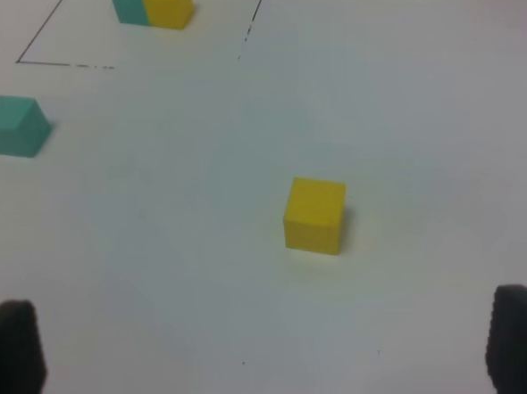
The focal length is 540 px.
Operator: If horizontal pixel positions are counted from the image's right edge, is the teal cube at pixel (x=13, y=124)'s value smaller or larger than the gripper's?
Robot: larger
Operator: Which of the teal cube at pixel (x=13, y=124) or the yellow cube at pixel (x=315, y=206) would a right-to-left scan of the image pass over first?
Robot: the yellow cube
